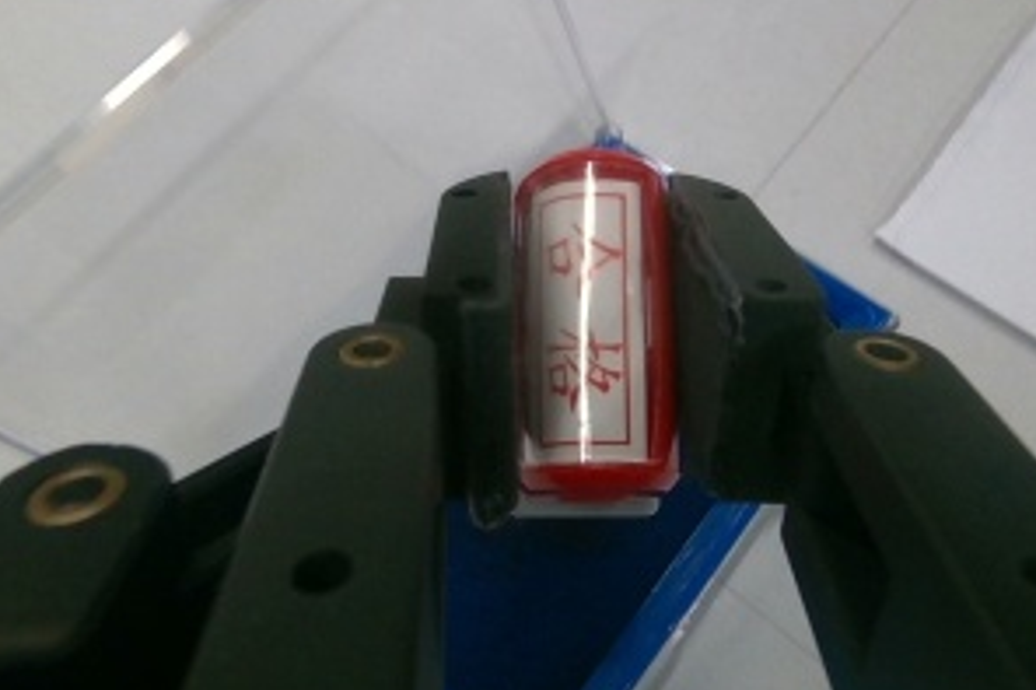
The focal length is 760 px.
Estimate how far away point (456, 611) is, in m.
0.157
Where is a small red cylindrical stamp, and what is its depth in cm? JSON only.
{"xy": [593, 362], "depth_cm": 10.1}
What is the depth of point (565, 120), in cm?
21.7
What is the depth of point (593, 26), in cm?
23.0
